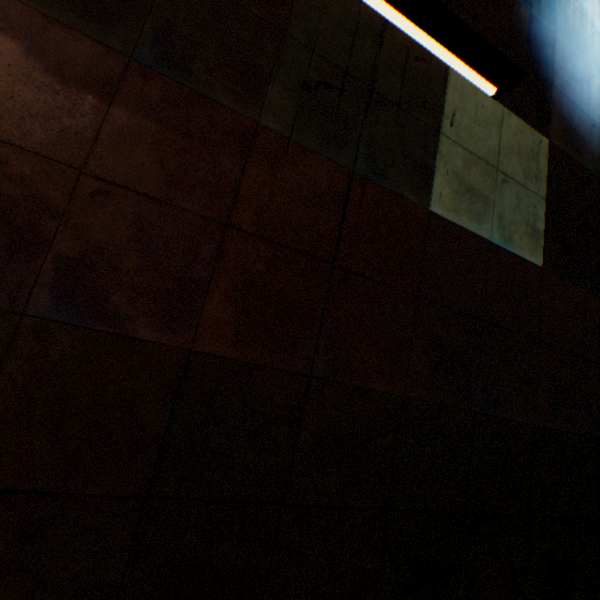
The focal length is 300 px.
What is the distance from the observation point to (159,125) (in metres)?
3.45

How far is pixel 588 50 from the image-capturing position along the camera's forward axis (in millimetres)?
7867

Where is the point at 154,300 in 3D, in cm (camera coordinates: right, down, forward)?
(-157, 1, 322)

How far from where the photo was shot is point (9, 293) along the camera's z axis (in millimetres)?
2766

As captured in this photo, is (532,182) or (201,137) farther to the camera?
(532,182)

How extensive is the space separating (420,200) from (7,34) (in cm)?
534

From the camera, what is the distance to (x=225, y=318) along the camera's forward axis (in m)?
3.49

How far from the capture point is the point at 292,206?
3996 mm

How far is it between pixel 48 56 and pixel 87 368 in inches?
127

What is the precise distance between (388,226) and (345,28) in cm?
320

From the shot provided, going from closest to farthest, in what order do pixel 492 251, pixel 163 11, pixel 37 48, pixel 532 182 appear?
1. pixel 37 48
2. pixel 163 11
3. pixel 492 251
4. pixel 532 182

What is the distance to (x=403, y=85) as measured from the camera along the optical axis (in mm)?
5062

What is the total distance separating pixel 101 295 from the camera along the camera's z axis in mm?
3043

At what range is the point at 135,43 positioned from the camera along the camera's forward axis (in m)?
3.45

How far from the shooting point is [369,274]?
4355 mm

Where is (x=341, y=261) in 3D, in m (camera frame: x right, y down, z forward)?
(0.58, -0.54, 4.20)

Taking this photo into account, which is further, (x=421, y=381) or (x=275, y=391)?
(x=421, y=381)

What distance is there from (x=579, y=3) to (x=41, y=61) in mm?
12480

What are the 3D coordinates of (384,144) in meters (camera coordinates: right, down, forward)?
(1.34, -2.46, 4.75)

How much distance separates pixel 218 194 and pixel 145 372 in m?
2.18

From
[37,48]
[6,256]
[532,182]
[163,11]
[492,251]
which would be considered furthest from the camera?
[532,182]

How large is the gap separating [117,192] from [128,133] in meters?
0.70

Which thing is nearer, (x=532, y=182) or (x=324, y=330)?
(x=324, y=330)
